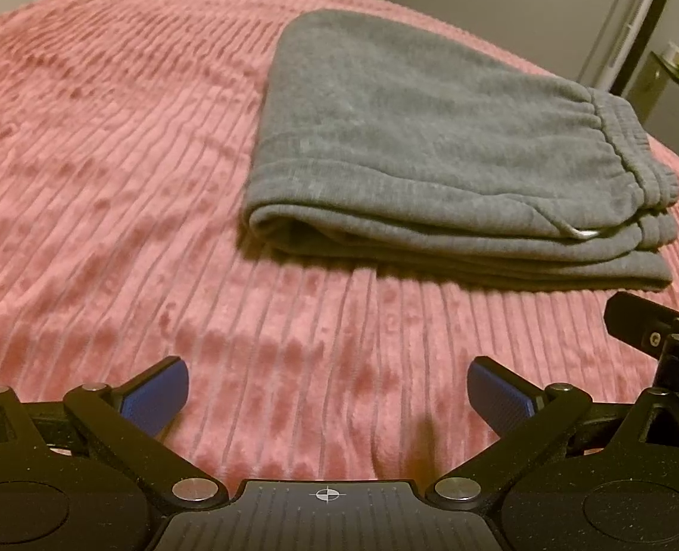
(1) Please report the distance between the lens and the pink ribbed bedspread at column 56, row 192.
Solution: 23.6 cm
(2) Please report the distance between the lens and the spot at column 4, row 149.
Solution: 24.4 cm
(3) Please report the distance between the lens and the spot at column 619, row 169.
Solution: 29.8 cm
(4) Please report the distance between the lens and the spot at column 30, row 398.
Solution: 15.8 cm
(5) Please report the distance between the lens and the spot at column 533, row 78.
Solution: 35.3 cm
